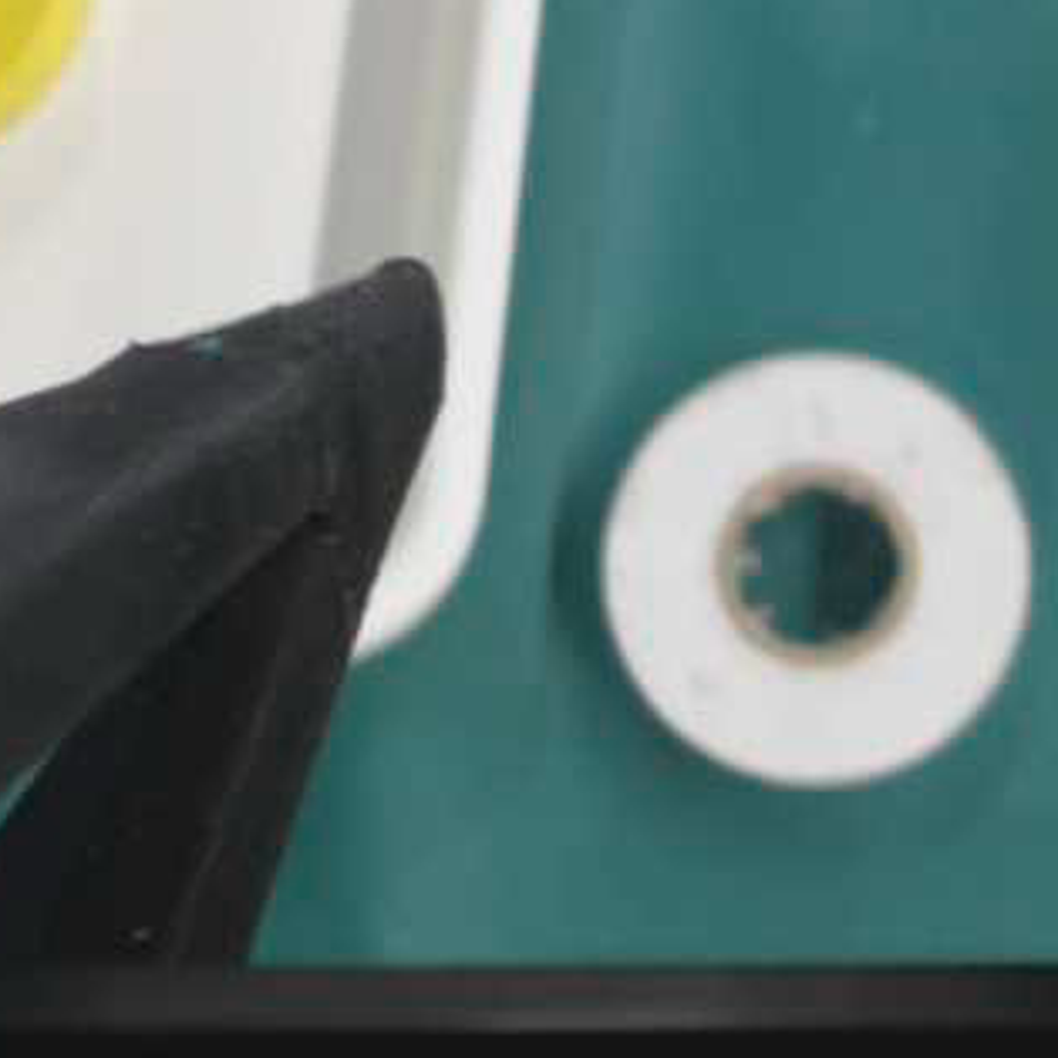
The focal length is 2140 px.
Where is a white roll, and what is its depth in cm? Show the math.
Location: (796, 716)
Endpoints: (817, 355), (817, 786)
Span in pixels = 786 - 355 = 431 px
True span ~ 7.6 cm
Distance from the camera = focal length * true span / span in pixels = 2140 * 7.6 / 431 = 37.7 cm
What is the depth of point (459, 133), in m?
0.378
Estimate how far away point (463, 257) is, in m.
0.367
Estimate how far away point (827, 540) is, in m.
0.398
